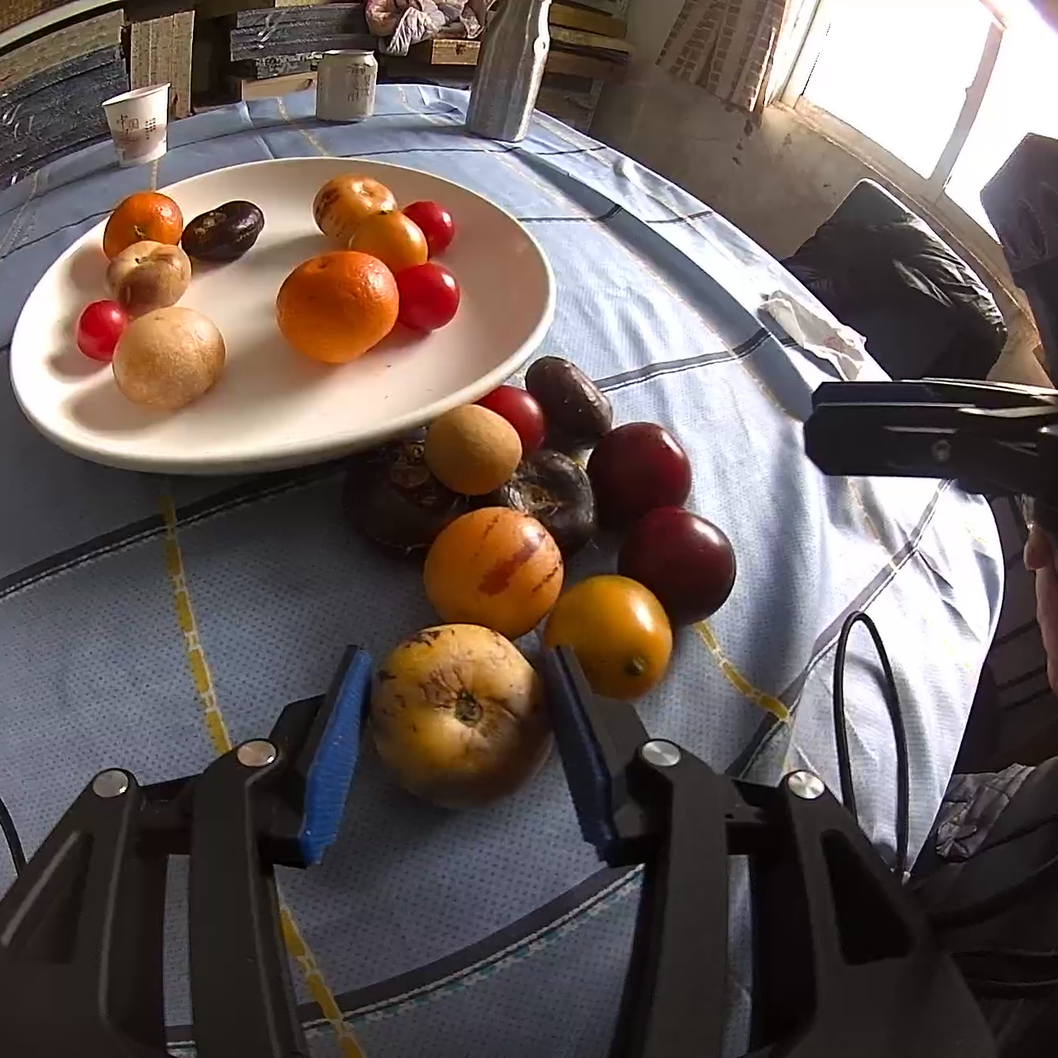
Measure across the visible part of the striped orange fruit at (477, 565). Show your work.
Actual span ≈ 3.8 cm
Endpoints: (428, 552), (561, 587)
Span in the image = √((561 - 428)² + (587 - 552)²) = 138 px
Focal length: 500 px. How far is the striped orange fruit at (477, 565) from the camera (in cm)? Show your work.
Depth = focal length × actual span / span in the image = 500 × 3.8 / 138 = 13.8 cm
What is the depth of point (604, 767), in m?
0.08
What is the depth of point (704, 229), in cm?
36.5
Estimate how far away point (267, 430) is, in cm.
17.0
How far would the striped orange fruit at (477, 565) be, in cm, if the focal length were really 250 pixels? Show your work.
Depth = focal length × actual span / span in the image = 250 × 3.8 / 138 = 6.9 cm
